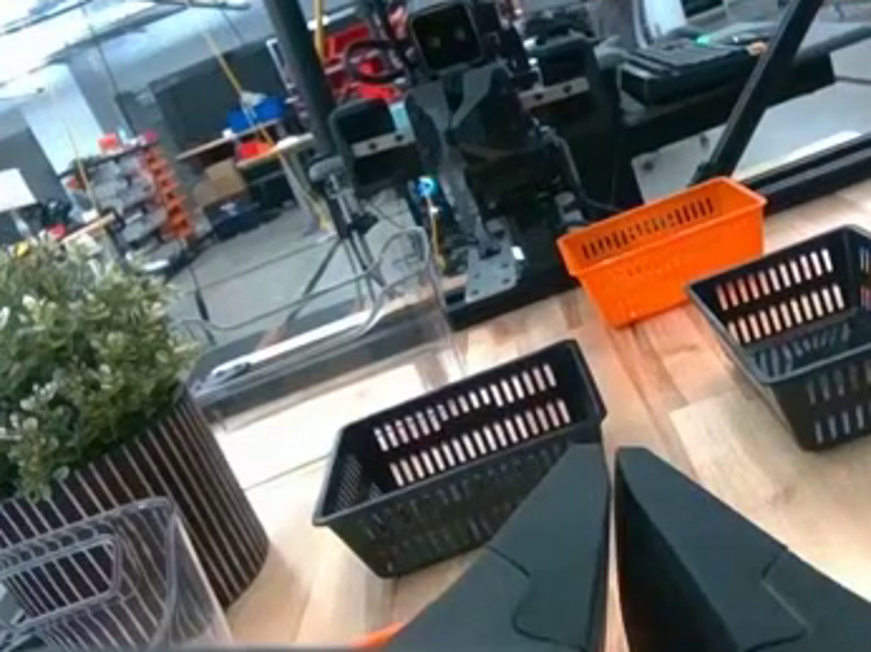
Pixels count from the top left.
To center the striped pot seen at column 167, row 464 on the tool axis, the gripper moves 21 centimeters to the left and 16 centimeters down.
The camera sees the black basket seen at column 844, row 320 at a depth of 51 centimeters.
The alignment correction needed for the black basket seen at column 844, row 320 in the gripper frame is 18 centimeters to the right and 11 centimeters down.
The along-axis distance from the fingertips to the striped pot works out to 30 centimeters.
